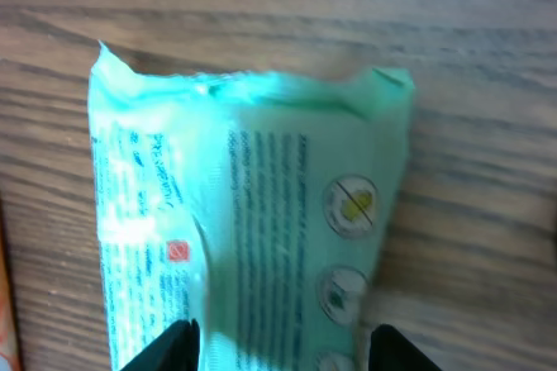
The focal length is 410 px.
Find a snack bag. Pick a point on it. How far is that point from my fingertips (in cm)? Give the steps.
Where the fingertips would meet: pixel (286, 344), depth ≈ 9.5 cm
Snack bag: pixel (250, 158), depth ≈ 9.2 cm
Forward = object depth - fingertip depth = 9.2 - 9.5 = -0.3 cm
Right of the fingertips ≈ -0.8 cm
Down from the fingertips ≈ -4.3 cm
Total distance = √(forward² + right² + down²) = √((-0.3)² + (-0.8)² + (-4.3)²) = 4.4 cm
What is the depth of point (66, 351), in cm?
13.7
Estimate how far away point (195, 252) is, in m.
0.101
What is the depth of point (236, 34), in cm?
11.3
